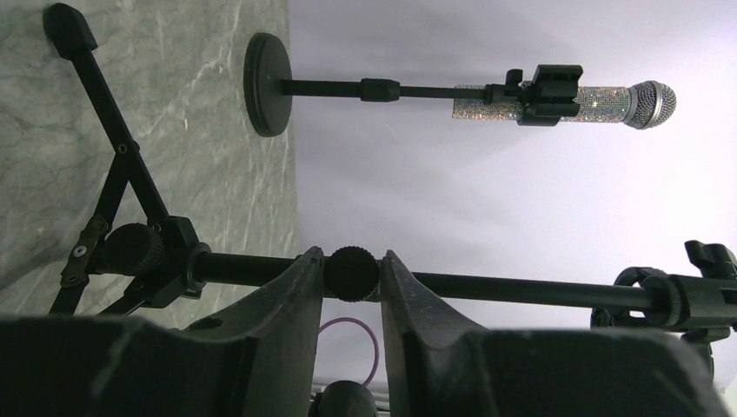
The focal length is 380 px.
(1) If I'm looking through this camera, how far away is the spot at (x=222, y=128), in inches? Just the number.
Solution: 13.1
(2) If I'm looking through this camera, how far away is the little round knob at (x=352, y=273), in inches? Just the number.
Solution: 5.6
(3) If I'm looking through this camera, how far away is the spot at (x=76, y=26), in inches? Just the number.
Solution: 6.5
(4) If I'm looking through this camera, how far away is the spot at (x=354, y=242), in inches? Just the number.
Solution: 24.9
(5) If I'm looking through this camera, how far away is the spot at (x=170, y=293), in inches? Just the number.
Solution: 6.4
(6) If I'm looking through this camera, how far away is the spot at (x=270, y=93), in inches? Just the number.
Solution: 15.5
